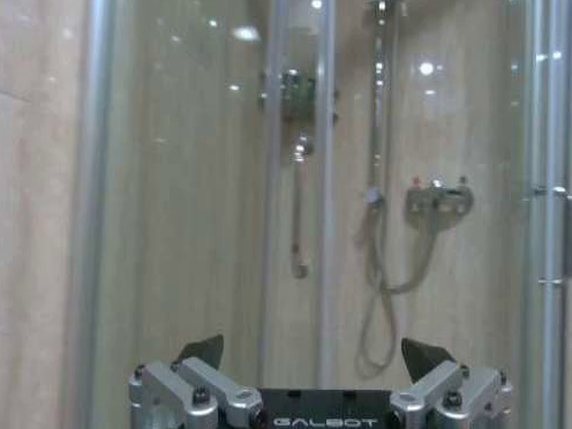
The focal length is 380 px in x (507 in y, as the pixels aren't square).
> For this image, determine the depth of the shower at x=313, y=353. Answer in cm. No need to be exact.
57 centimetres
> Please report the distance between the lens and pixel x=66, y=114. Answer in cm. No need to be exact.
66 centimetres
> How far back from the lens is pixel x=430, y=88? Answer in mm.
1160 millimetres
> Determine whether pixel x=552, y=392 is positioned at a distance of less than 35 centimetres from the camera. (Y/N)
N
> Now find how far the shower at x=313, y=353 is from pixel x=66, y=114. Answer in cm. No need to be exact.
52 centimetres
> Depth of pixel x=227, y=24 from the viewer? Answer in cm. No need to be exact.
57 centimetres
